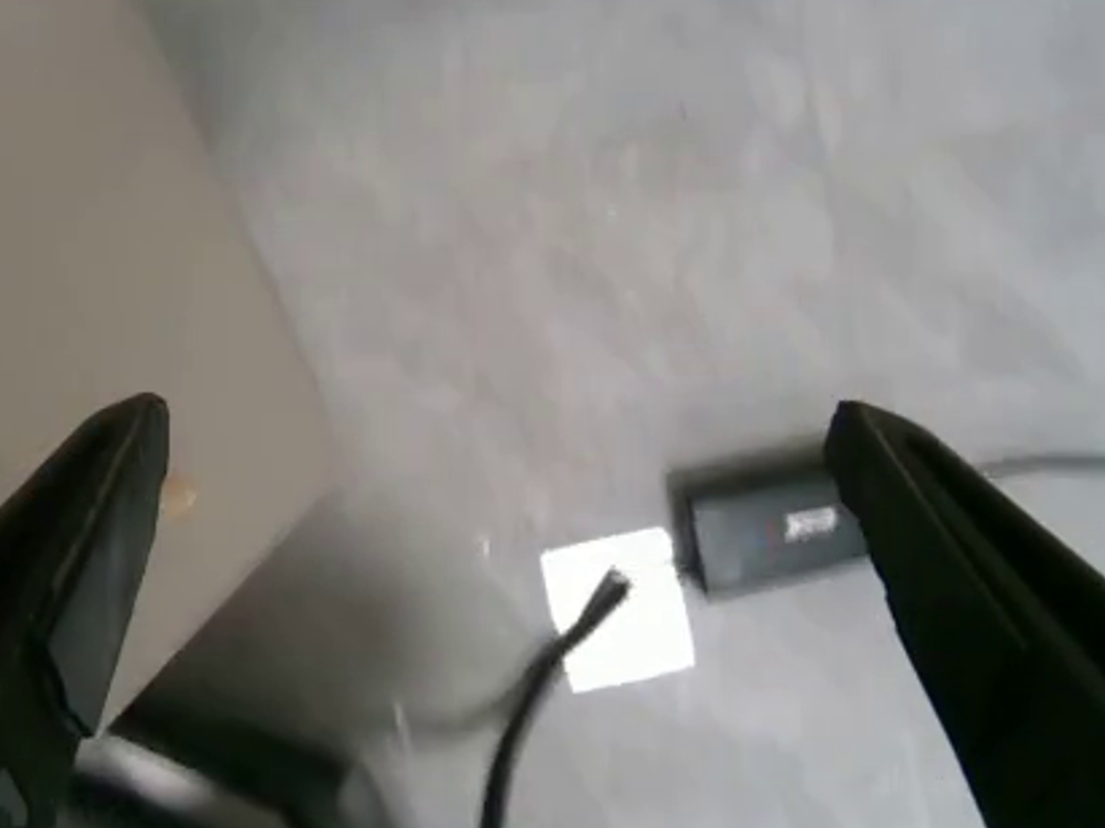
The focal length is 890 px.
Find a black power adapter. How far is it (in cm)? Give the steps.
Location: (770, 530)
Edges: (748, 457), (779, 585)
Apparent span = sqrt((779 - 748)^2 + (585 - 457)^2) = 132 px
Physical span: about 11.7 cm
Depth = focal length * physical span / apparent span = 890 * 11.7 / 132 = 78.9 cm
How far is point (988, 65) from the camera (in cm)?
78.5
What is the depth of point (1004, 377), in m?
0.80
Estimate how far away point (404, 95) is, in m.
0.77
